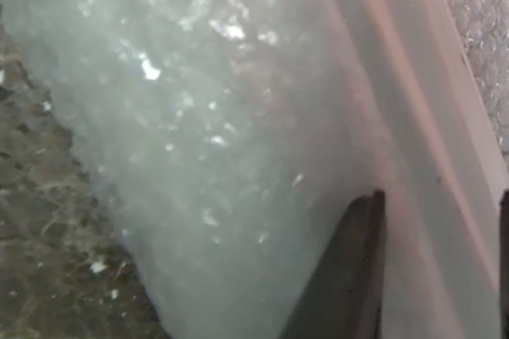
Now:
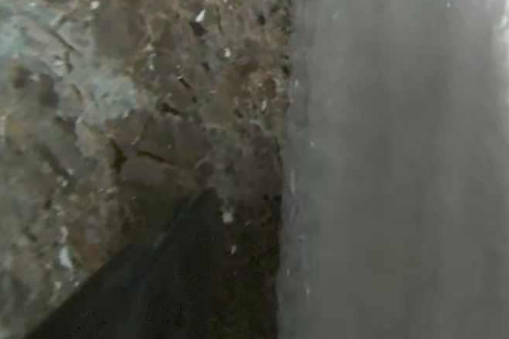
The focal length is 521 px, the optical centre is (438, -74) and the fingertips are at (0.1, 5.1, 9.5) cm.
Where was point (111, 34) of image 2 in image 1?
out of view
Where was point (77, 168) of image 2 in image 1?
out of view
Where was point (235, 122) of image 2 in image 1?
[78, 173]
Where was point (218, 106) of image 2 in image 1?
[52, 164]
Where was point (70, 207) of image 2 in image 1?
out of view
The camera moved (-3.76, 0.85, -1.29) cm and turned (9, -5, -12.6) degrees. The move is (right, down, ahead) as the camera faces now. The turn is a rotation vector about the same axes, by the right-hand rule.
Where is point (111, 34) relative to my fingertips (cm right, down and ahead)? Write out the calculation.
Match in image 1: out of view, so can't triangulate
Estimated depth ≈ 13.2 cm
Right of the camera ≈ -8.3 cm
Down from the camera ≈ 2.5 cm
Offset = (right, down, depth) - fingertips = (-8.3, 2.5, 13.2) - (0.1, 5.1, 9.5) = (-8.4, -2.6, 3.7) cm
Between the fingers? no
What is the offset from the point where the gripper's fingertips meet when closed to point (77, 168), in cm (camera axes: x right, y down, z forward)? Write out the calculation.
Match in image 1: out of view, so can't triangulate
Estimated depth ≈ 12.5 cm
Right of the camera ≈ -8.7 cm
Down from the camera ≈ 5.4 cm
Offset = (right, down, depth) - fingertips = (-8.7, 5.4, 12.5) - (0.1, 5.1, 9.5) = (-8.8, 0.3, 3.0) cm
Between the fingers? no
